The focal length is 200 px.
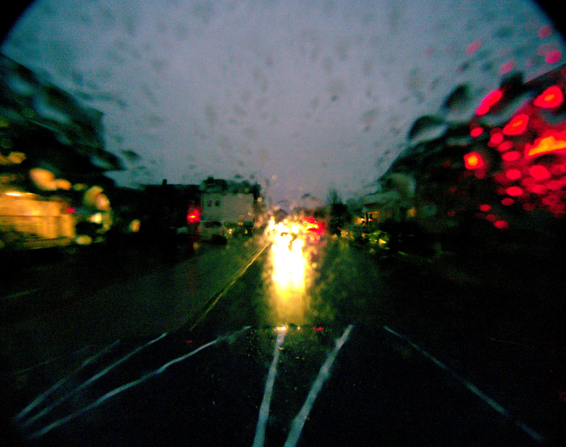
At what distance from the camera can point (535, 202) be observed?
774cm

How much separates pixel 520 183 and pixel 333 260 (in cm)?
835

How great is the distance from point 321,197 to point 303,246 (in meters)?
19.3

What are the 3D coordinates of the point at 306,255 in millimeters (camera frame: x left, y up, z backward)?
(-1163, -1580, -10460)

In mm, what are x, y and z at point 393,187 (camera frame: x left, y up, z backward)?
(-12490, 4401, -22684)

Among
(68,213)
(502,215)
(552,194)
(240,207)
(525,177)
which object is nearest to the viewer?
(552,194)

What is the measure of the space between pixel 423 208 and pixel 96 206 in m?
24.8

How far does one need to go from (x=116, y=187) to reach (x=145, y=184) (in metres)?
21.2

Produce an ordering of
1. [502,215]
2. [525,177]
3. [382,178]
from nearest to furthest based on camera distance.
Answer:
[525,177] → [502,215] → [382,178]

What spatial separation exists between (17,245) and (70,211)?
567cm

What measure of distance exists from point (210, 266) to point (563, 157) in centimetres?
1315

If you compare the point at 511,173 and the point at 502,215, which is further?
the point at 502,215

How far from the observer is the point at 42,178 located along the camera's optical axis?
32.5 ft

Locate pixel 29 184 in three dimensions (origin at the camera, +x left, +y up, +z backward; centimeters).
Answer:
(1199, 195, -935)

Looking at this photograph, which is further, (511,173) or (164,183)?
(164,183)

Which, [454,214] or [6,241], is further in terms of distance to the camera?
[454,214]

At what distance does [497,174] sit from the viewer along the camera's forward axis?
9.03 m

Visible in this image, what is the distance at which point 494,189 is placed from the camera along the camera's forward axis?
30.6ft

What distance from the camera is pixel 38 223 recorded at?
1145cm

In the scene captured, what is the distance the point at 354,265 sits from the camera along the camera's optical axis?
314 inches

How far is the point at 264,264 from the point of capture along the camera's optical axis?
27.1 ft

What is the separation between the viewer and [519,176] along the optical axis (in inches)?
329

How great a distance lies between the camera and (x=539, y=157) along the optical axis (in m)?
7.48
